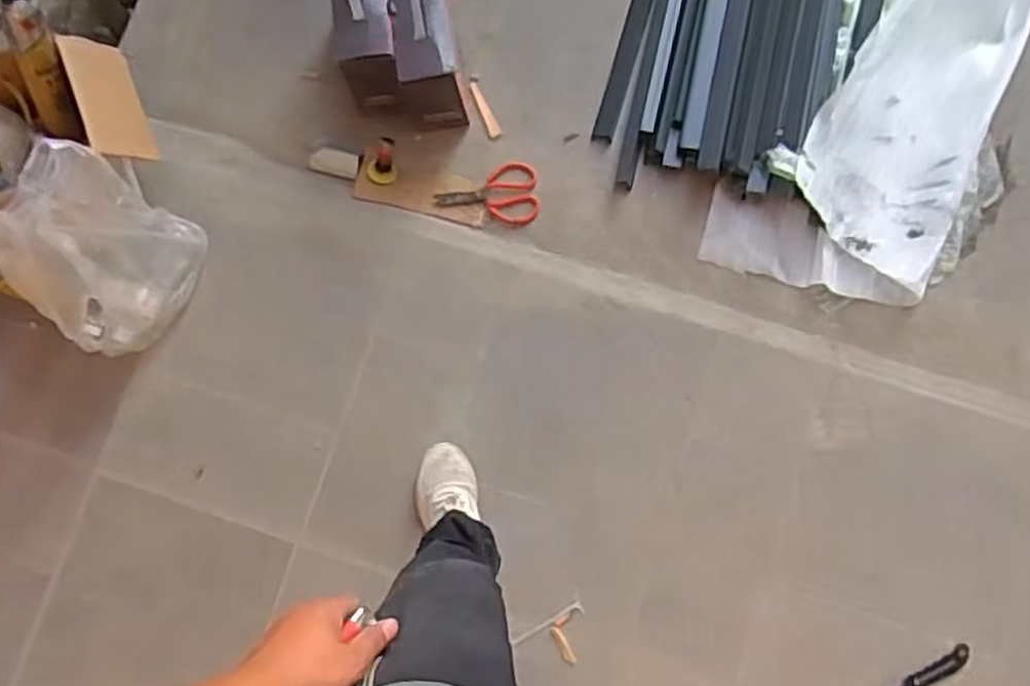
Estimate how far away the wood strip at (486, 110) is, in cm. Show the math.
Opposite edges: (471, 79), (497, 139)
Real size: about 12.8 cm
Size in pixels = sqrt((497 - 471)^2 + (139 - 79)^2) = 65 px
Focal length: about 790 px
Depth = focal length * real size / size in pixels = 790 * 12.8 / 65 = 155.6 cm
